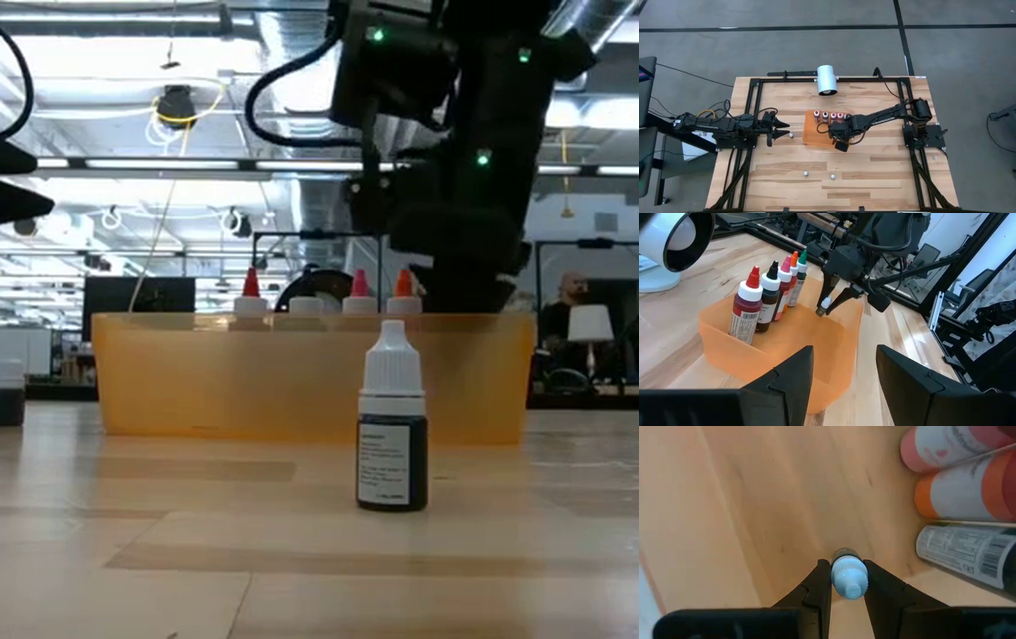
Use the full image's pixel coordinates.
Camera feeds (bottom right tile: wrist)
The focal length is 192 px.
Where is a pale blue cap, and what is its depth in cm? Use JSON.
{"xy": [848, 576], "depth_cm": 8.3}
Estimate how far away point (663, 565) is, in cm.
12.7
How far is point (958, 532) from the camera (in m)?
0.113
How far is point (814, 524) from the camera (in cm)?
13.6
